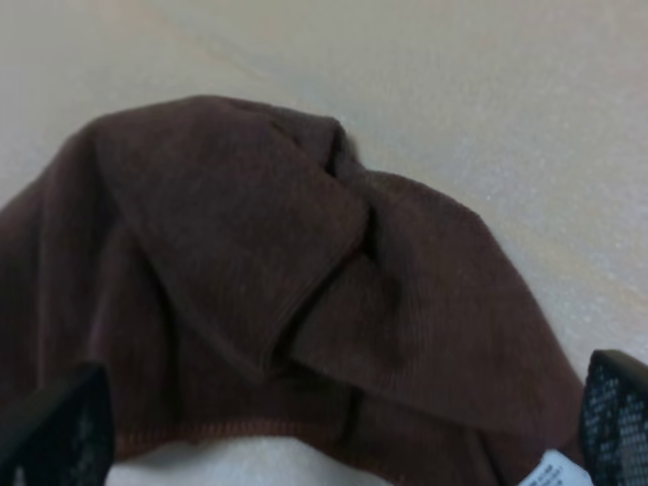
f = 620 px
Pointing the fingers straight at the cloth located at (x=264, y=274) calls for a shift of 17 millimetres left and 4 millimetres up.
Counting only the direction the gripper points, the cloth located at (x=264, y=274) is ahead of the jaw tips by 48 millimetres.
